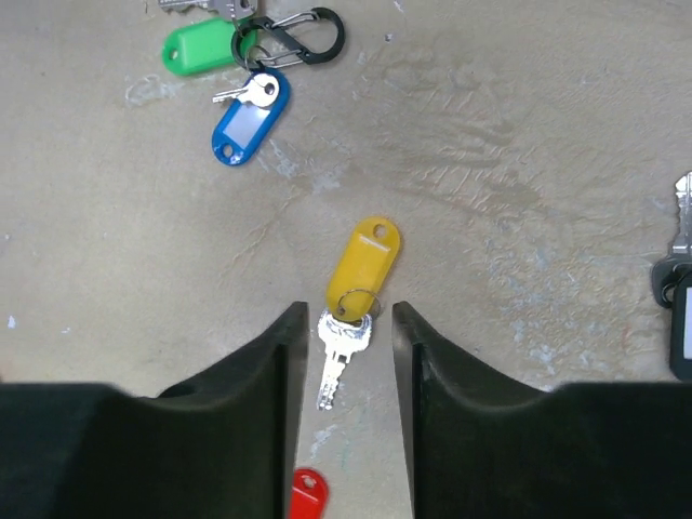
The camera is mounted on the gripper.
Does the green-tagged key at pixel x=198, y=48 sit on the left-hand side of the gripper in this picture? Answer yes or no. yes
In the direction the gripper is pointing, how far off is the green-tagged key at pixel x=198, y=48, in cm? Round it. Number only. 12
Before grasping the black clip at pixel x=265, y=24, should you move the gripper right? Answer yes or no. no
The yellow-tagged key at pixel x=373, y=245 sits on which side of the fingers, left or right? right
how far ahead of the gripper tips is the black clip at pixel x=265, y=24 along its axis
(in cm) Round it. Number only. 12
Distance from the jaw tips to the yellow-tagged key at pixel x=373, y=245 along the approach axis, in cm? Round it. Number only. 4
